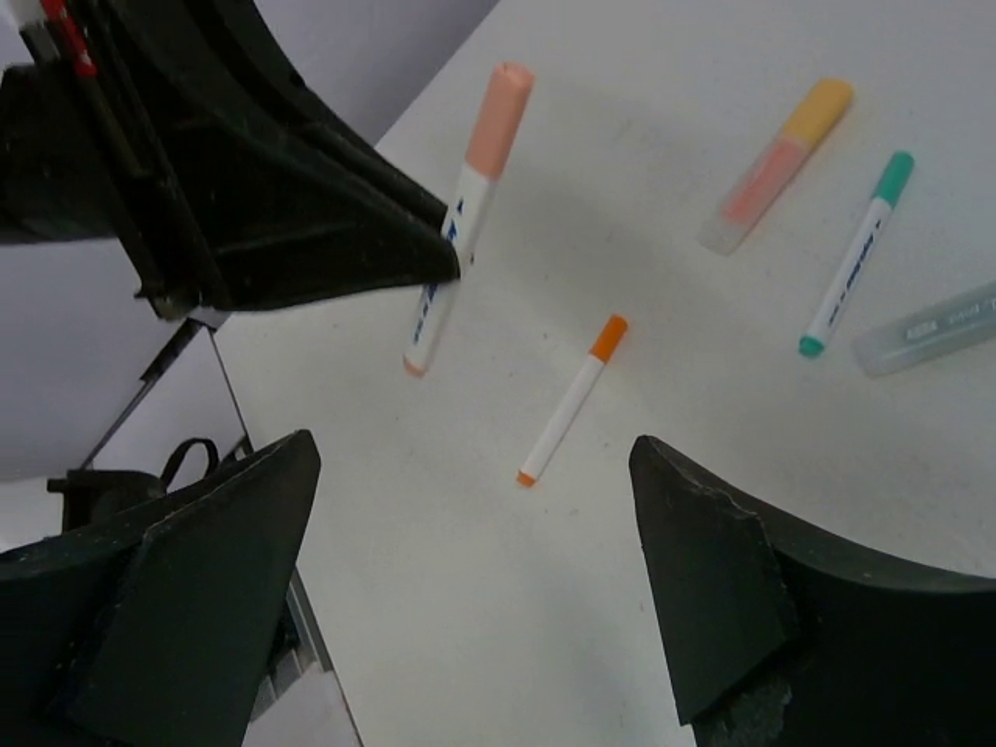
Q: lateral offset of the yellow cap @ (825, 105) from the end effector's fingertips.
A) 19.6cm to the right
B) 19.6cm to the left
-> A) 19.6cm to the right
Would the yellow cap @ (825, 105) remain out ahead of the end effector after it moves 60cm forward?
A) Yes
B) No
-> B) No
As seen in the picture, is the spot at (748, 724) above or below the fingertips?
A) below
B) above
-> A) below
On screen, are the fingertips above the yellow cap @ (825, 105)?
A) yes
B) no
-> B) no
